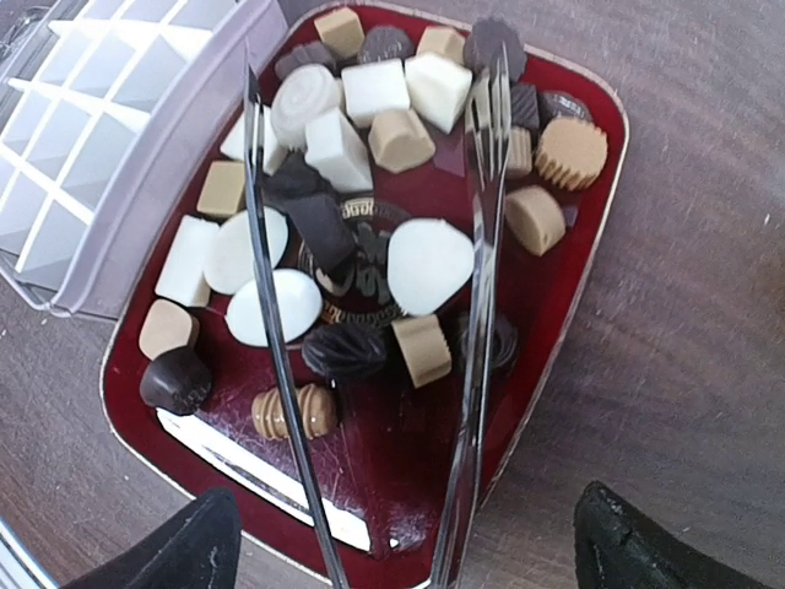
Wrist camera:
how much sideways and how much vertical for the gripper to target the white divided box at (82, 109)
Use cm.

left by 16.4cm / up by 11.0cm

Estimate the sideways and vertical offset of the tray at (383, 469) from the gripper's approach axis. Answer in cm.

left by 0.8cm / down by 3.9cm

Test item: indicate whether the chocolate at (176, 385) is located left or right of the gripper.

left

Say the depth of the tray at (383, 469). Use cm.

15.4cm

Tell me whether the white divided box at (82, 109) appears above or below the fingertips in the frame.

above

